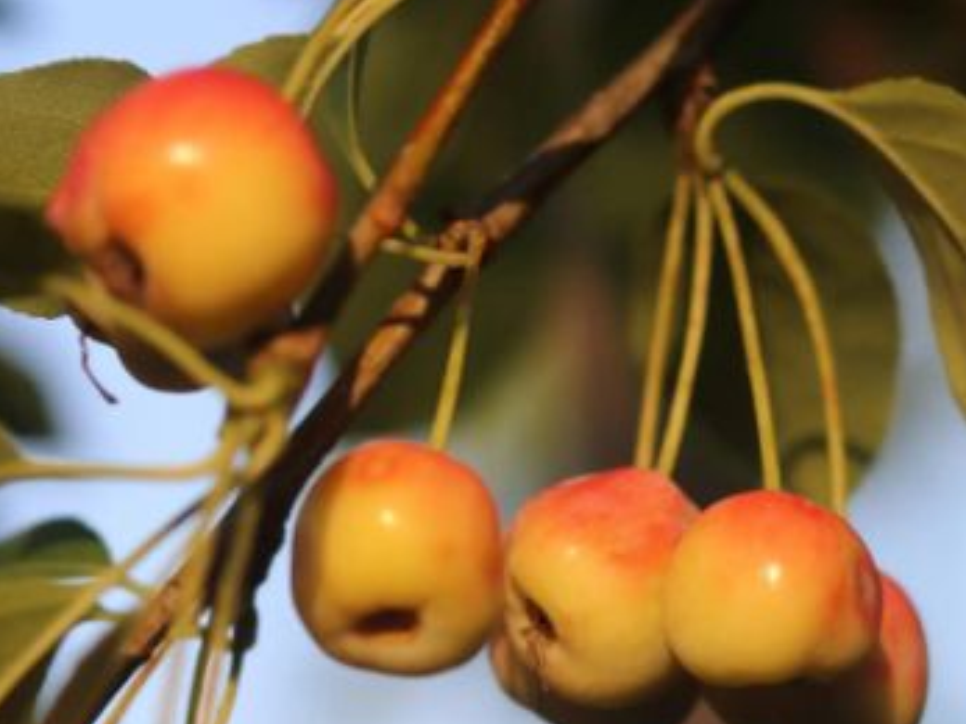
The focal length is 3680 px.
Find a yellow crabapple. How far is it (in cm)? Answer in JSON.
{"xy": [199, 201], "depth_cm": 31.6}
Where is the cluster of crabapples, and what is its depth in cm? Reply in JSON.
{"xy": [616, 602], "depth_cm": 36.2}
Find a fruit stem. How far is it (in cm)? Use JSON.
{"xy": [811, 327], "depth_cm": 40.2}
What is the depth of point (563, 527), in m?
0.365
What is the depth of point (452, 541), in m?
0.347
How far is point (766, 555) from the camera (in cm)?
35.2
